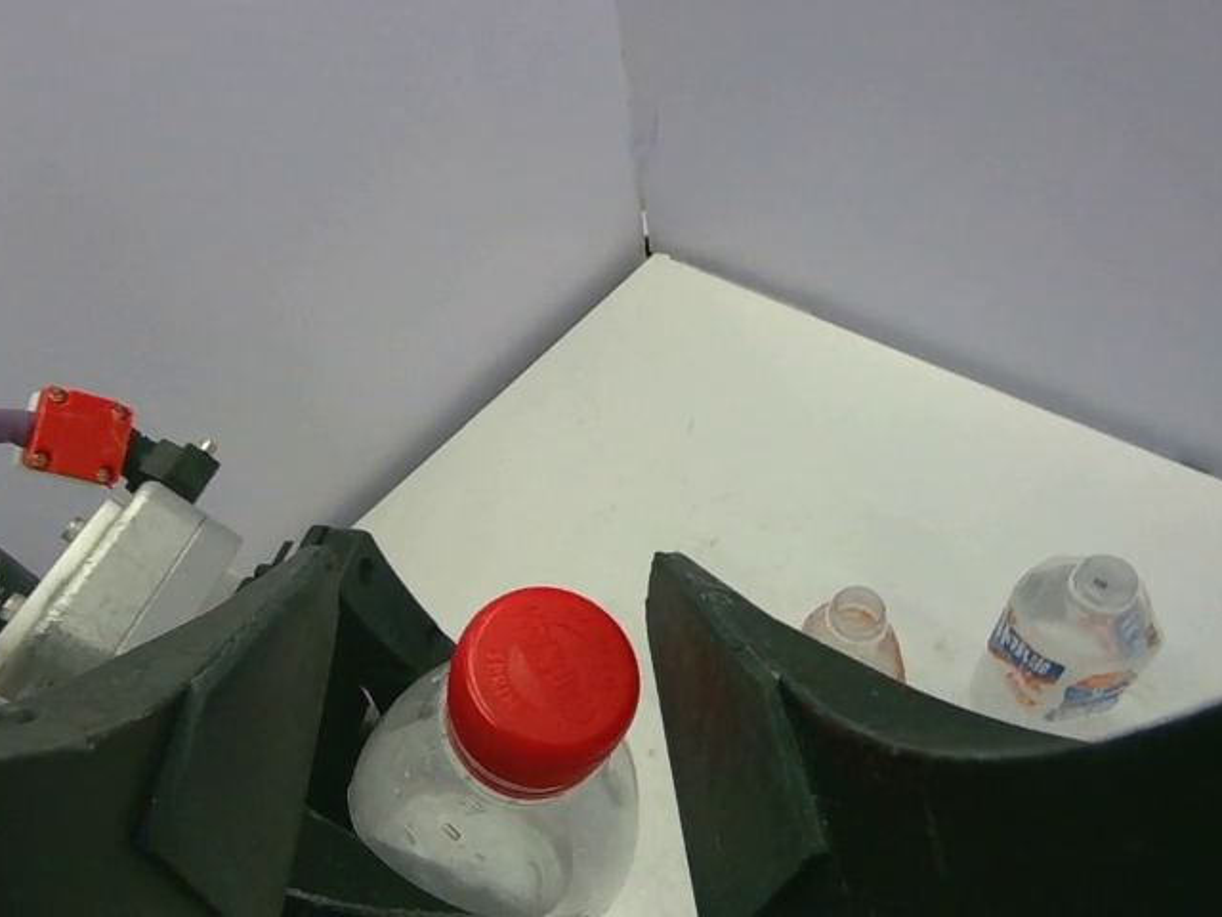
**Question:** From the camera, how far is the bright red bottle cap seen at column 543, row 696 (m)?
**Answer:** I'd say 0.138 metres.

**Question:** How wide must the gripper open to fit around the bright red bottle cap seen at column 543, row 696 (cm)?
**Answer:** Around 3.3 centimetres, I'd say.

